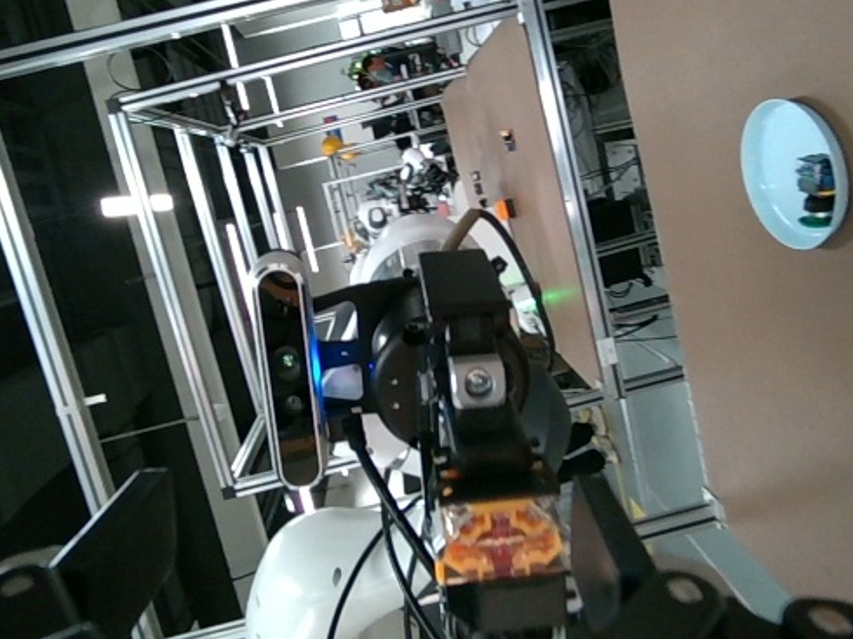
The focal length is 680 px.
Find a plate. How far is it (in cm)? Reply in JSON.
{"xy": [791, 155], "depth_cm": 79.4}
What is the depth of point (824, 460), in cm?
90.2
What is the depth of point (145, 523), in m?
0.134
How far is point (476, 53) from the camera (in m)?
2.755
